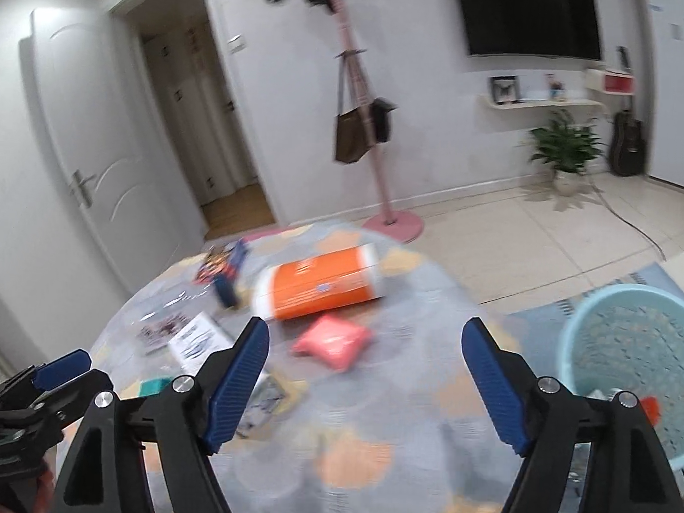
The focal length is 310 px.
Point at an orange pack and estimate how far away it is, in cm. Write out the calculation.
Location: (319, 289)
Opposite edges: (251, 299), (378, 269)
Size in the image = √((378 - 251)² + (299 - 269)²) = 130 px
Real size ≈ 11.8 cm
Depth = focal length · real size / size in the image = 310 · 11.8 / 130 = 28.1 cm
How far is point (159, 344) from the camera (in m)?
0.286
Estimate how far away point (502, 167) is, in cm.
180.2
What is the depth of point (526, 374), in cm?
7.4
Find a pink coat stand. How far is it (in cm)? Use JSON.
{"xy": [369, 123], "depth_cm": 139.2}
